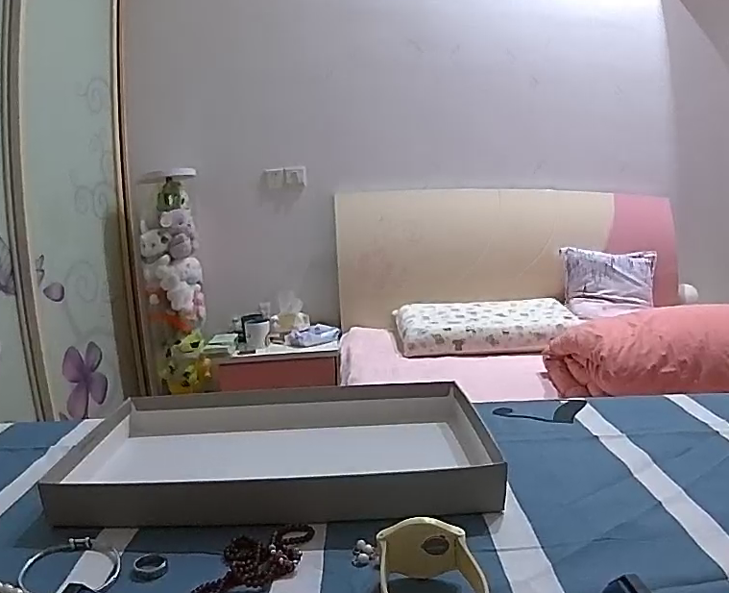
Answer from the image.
> Distance of pixel (203, 260) from the lens (meters)? Round it. Leave out the unit.
2.5
> what is distance of pixel (143, 519) to the camera
Measure in meters. Round it. Leave out the unit.
0.4
> Who is nearer to the camera, pixel (691, 328) or pixel (418, 334)?
pixel (691, 328)
